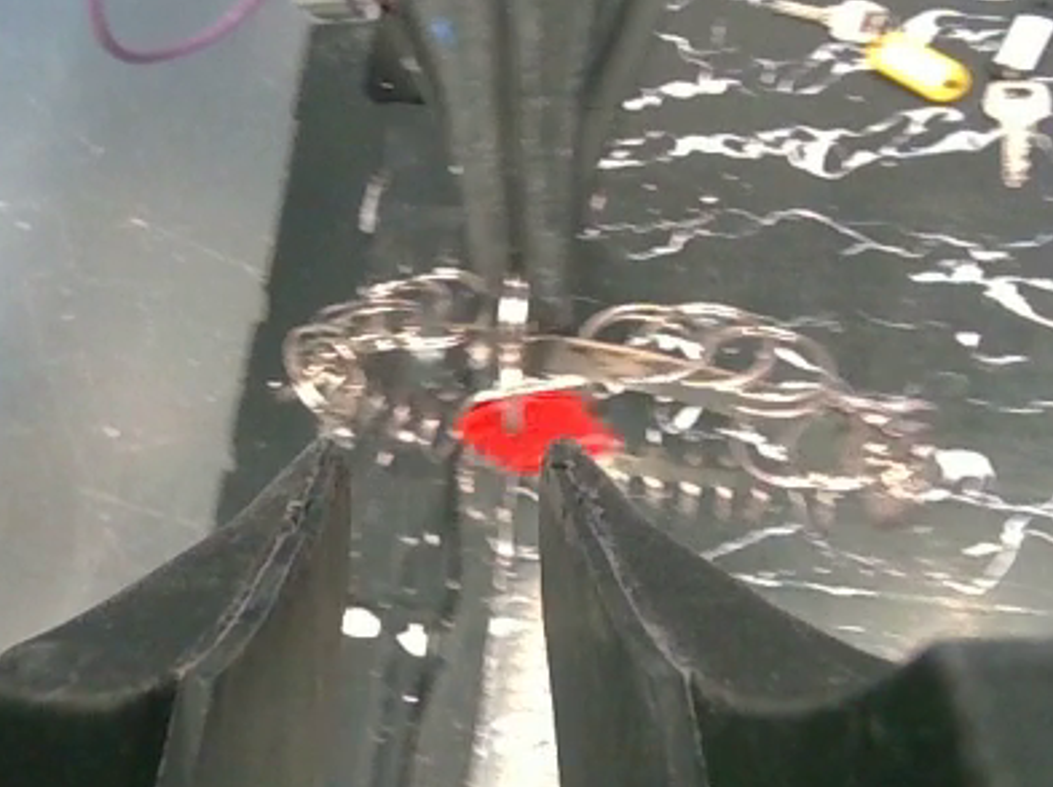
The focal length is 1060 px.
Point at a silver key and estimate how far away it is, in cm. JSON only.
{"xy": [1016, 103], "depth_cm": 48.5}
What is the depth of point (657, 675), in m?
0.070
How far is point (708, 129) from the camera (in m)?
0.526
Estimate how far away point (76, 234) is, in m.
0.624
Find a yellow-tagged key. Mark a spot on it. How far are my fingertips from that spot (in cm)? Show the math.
Where the fingertips would meet: at (443, 466), depth ≈ 14.9 cm
Yellow-tagged key: at (920, 68), depth ≈ 50.0 cm
Ahead = object depth − fingertip depth = 50.0 − 14.9 = 35.1 cm
Right of the fingertips ≈ 22.5 cm
Down from the fingertips ≈ -14.3 cm
Total distance = √(ahead² + right² + down²) = √(35.1² + 22.5² + (-14.3)²) = 44.1 cm
